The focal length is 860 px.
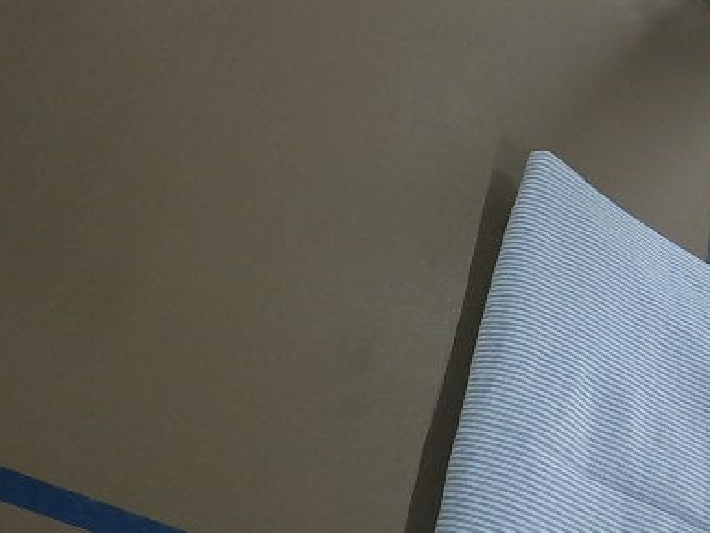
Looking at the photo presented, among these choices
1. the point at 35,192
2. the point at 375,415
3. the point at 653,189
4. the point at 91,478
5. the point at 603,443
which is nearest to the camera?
the point at 91,478

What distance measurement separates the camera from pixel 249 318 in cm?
32.7

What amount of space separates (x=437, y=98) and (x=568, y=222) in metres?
0.085

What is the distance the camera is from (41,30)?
1.066 feet

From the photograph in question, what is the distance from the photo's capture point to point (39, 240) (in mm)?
302

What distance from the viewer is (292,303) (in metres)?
0.336

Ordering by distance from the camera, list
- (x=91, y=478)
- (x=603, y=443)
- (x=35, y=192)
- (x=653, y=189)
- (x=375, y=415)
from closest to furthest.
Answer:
1. (x=91, y=478)
2. (x=35, y=192)
3. (x=375, y=415)
4. (x=603, y=443)
5. (x=653, y=189)

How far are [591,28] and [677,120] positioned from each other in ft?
0.224

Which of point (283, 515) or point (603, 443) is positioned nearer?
point (283, 515)

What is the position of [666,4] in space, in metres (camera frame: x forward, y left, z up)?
(0.487, -0.176, 0.148)

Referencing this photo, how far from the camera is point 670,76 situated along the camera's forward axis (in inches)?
18.54

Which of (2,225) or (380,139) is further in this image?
(380,139)

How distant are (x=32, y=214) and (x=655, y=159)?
1.014ft

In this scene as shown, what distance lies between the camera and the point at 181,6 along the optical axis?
13.93 inches

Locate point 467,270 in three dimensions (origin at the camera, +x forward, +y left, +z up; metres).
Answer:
(0.378, -0.049, -0.002)

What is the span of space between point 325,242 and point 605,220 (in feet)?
0.495

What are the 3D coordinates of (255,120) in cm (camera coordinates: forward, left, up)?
(35.3, 4.1, 6.0)

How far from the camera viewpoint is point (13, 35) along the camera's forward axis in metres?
0.320

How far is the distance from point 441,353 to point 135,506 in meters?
0.139

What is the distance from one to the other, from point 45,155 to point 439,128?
0.570 ft

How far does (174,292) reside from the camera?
1.039 feet

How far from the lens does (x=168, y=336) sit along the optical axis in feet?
1.020

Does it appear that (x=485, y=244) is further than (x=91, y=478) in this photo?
Yes
